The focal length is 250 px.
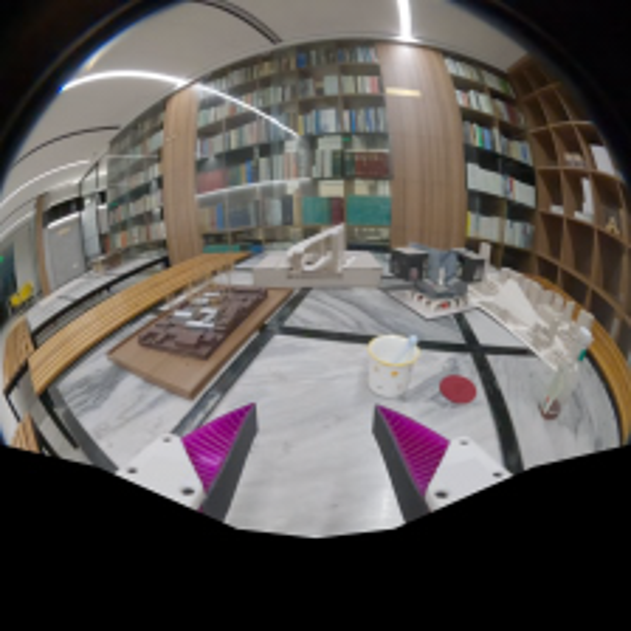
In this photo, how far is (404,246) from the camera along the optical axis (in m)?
2.21

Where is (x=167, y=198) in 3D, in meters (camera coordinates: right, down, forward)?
(-2.004, -1.572, 2.603)

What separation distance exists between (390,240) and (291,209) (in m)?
1.04

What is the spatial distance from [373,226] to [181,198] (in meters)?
2.40

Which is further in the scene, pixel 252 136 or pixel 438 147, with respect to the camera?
pixel 252 136

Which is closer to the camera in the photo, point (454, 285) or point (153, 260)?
point (454, 285)

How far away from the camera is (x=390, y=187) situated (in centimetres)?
201.6

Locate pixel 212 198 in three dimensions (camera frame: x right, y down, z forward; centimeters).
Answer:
(-121.8, -137.4, 249.8)

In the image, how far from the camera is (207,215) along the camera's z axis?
2607 mm

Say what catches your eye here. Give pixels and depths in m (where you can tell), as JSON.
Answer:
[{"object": "curved bench", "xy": [91, 339]}, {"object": "brown wooden tray", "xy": [204, 336], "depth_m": 0.586}, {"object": "marbled grey table", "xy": [311, 423], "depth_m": 0.406}]

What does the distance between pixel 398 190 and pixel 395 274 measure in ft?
5.33

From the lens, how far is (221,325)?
2.135 feet

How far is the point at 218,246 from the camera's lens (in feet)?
9.10

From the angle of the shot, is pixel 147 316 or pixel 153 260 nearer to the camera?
pixel 147 316

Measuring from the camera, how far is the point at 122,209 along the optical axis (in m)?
2.89

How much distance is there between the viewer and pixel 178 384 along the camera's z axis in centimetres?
48.0

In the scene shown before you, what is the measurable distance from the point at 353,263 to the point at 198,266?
138.1 cm

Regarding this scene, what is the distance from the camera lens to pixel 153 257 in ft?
7.23
